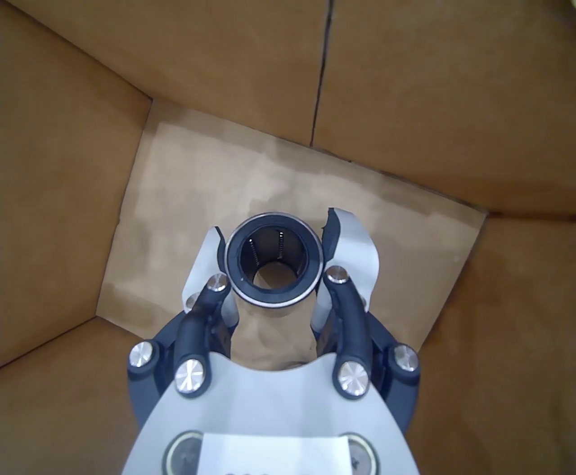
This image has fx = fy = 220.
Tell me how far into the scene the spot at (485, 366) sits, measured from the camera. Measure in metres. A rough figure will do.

0.11 metres

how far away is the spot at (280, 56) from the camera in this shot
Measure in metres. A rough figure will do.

0.07 metres

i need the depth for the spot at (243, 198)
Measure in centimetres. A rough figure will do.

17 centimetres

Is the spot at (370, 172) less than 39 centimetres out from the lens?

yes

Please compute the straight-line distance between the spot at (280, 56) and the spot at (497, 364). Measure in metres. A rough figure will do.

0.18 metres

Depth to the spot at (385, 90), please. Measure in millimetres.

68 millimetres

